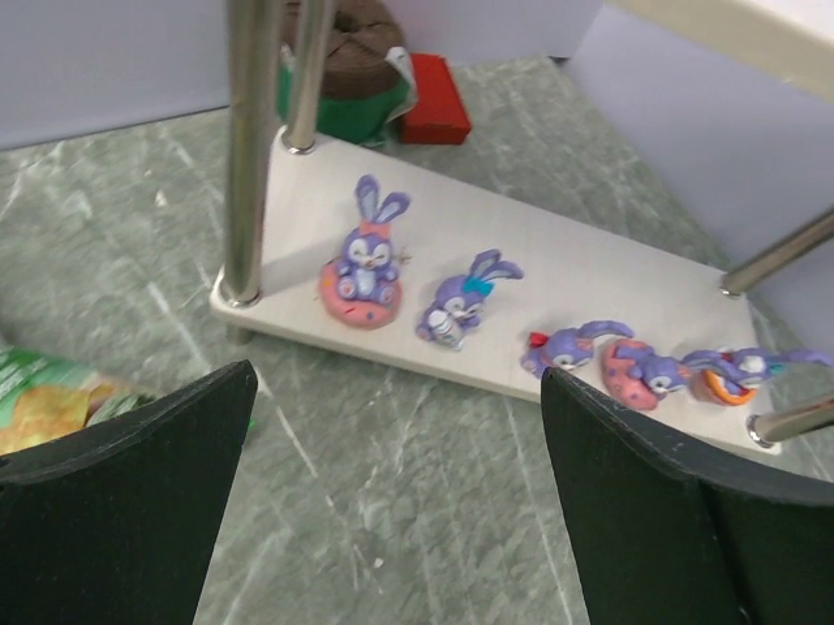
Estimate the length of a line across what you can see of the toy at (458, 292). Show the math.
Physical span ≈ 3.4 cm
Edge pixels: (444, 280), (479, 311)
Span in the image = √((479 − 444)² + (311 − 280)²) = 47 px
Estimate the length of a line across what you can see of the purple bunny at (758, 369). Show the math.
Physical span ≈ 2.9 cm
Edge pixels: (757, 347), (759, 385)
Span in the image = √((759 − 757)² + (385 − 347)²) = 38 px
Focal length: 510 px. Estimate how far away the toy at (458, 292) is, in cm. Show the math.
Distance from the camera = focal length × physical span ÷ span in the image = 510 × 3.4 ÷ 47 = 36.9 cm
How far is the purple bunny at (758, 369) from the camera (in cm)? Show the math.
Distance from the camera = focal length × physical span ÷ span in the image = 510 × 2.9 ÷ 38 = 38.9 cm
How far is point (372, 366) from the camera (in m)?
0.44
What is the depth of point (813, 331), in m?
0.65
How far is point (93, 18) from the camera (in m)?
0.40
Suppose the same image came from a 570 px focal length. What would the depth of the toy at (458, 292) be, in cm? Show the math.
Distance from the camera = focal length × physical span ÷ span in the image = 570 × 3.4 ÷ 47 = 41.2 cm
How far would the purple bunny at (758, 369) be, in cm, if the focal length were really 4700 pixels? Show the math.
Distance from the camera = focal length × physical span ÷ span in the image = 4700 × 2.9 ÷ 38 = 358.7 cm
